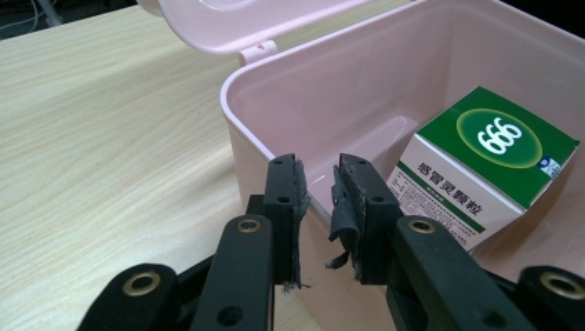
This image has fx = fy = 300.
> Could you estimate how far the spot at pixel [15, 77] is from the camera, in cm? Number only.
31.5
> Which of the two, the spot at pixel [519, 46] or the spot at pixel [484, 182], is further from the camera?
spot at pixel [519, 46]
> At what distance from the camera does the spot at pixel [35, 62] appear, in cm? Number only.
33.1
> Length of the straight line joining the spot at pixel [15, 77] and the spot at pixel [484, 182], in cm? Number only.
44.2
> Any idea how far the spot at pixel [538, 231] is from the spot at pixel [35, 62], in cm? Number only.
51.8
> What's the camera depth reading for the spot at pixel [265, 250], in cm? Number only.
6.2
> Say the depth of the spot at pixel [444, 50]. Answer in cm. Number only.
24.7
> What is the distance between the camera and the spot at pixel [538, 231], in cm? Number only.
23.4
